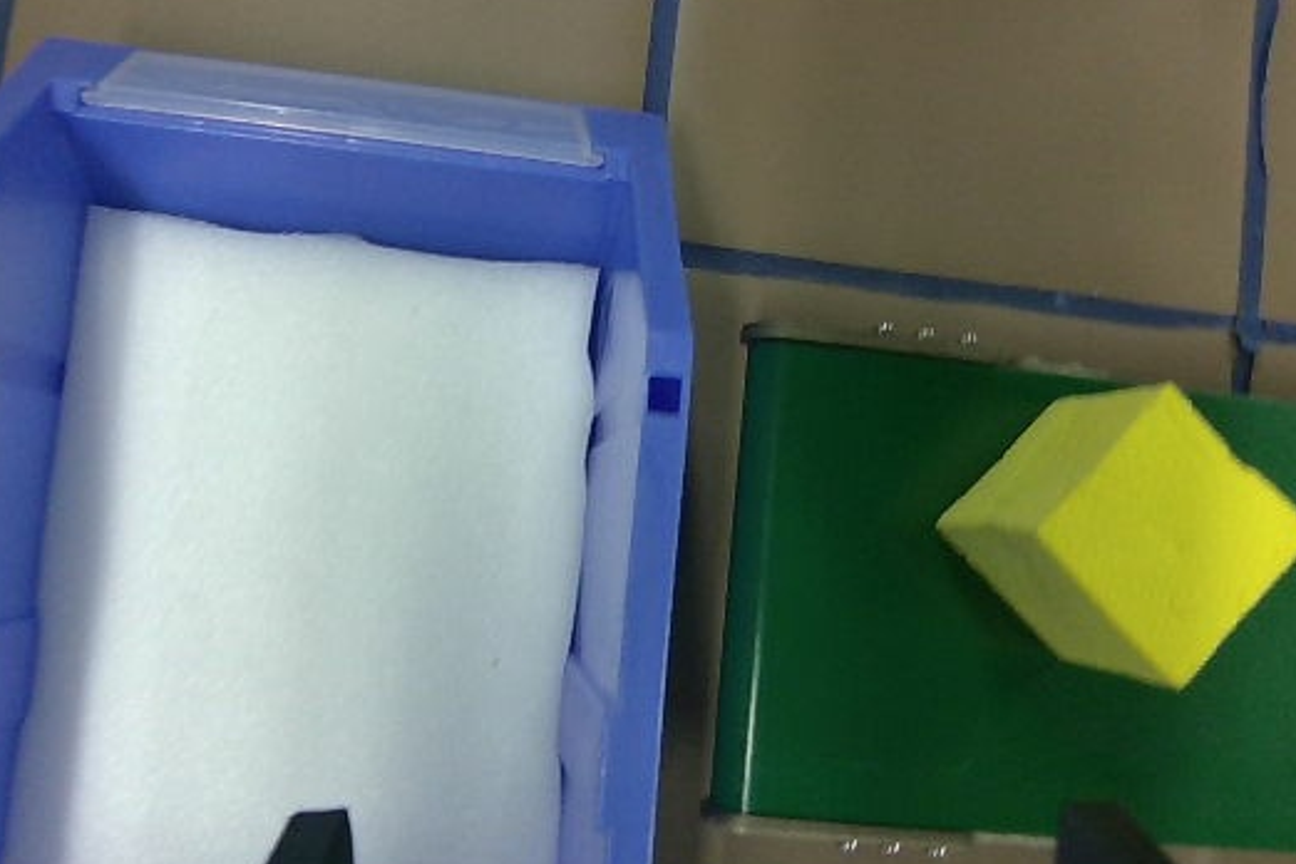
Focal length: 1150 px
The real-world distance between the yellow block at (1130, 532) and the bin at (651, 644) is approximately 134mm.
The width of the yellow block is 82mm.
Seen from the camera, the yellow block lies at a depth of 307mm.
